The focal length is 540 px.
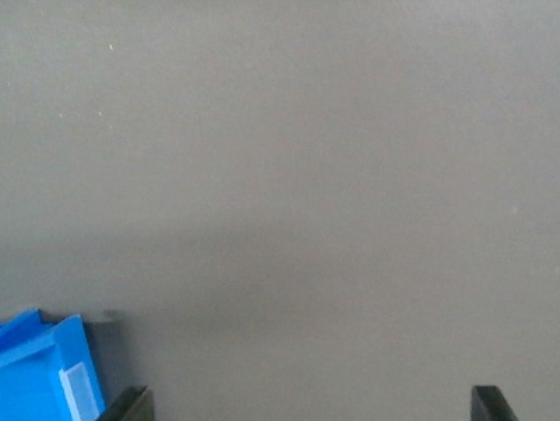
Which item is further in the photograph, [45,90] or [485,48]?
[45,90]

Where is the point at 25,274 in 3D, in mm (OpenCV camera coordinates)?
(-292, 74, 655)

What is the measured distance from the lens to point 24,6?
0.574 m

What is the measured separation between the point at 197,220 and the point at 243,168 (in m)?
0.079

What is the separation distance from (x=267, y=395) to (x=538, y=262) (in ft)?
1.161

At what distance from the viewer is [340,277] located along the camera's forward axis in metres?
0.606

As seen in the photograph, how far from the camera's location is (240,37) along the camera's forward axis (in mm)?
552

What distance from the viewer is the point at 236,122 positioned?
0.576m

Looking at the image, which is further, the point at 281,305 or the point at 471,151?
the point at 281,305

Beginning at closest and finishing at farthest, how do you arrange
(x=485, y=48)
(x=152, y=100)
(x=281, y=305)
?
(x=485, y=48), (x=152, y=100), (x=281, y=305)

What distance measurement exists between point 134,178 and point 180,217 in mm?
65

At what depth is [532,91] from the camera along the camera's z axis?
52.5 cm

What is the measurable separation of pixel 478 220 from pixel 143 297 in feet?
1.278

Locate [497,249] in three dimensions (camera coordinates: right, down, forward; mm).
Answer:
(240, 43, 573)

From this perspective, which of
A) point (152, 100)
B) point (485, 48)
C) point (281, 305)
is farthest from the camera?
point (281, 305)

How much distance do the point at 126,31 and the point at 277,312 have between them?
0.341 m

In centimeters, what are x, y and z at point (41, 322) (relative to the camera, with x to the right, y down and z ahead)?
(-27.8, 13.1, 66.1)

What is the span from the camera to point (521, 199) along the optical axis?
0.555 meters

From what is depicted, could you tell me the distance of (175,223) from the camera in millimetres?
614

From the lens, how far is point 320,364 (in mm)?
638

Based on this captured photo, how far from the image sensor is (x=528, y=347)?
0.598m

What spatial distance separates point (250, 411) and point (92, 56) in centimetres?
44.3
